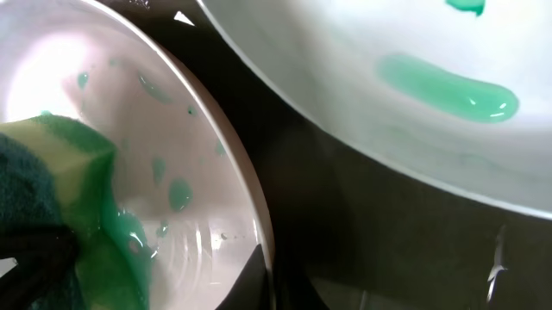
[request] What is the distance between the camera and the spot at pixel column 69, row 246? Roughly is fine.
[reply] 12 cm
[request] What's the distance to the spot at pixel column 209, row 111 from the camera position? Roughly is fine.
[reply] 9 cm
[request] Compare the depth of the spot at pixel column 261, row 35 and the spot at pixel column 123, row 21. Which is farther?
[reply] the spot at pixel column 123, row 21
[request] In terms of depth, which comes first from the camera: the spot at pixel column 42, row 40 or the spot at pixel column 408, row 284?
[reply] the spot at pixel column 408, row 284
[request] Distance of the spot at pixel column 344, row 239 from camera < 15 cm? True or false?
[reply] true
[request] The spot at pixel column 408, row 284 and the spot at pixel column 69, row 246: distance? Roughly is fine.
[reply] 14 cm
